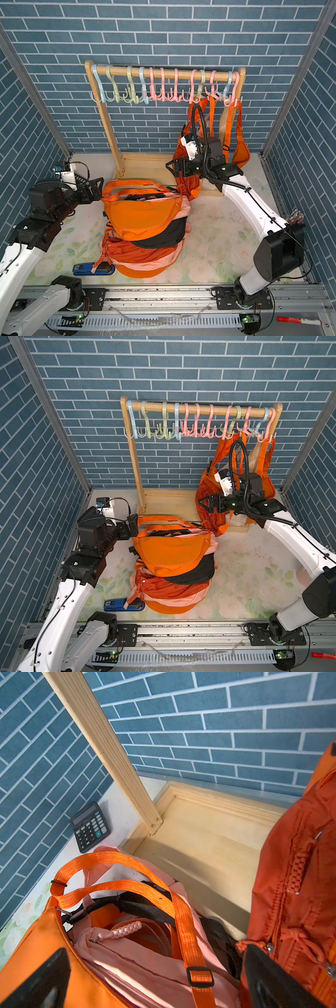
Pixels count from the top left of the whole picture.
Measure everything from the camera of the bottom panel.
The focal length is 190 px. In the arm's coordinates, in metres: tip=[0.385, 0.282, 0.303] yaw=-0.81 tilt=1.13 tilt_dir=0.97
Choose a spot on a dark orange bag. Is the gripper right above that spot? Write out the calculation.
Dark orange bag: pixel (328, 881)
Spot straight below the gripper: (211, 976)
Offset right in the picture: about 0.151 m
Offset up in the picture: about 0.085 m
Picture right, in the arm's axes = (cos(yaw), sin(yaw)) = (cos(-0.81), sin(-0.81)) = (0.689, -0.724)
Picture up, in the arm's axes = (-sin(yaw), cos(yaw)) = (0.724, 0.689)
Move = offset right * picture right + offset up * picture up = 0.151 * (0.689, -0.724) + 0.085 * (0.724, 0.689) = (0.166, -0.051) m
New position = tip + move = (0.385, 0.282) + (0.166, -0.051) = (0.551, 0.231) m
Length of the move = sqrt(0.166^2 + (-0.051)^2) = 0.174 m
Lined up (within 0.02 m)? 0.174 >= 0.02, so no
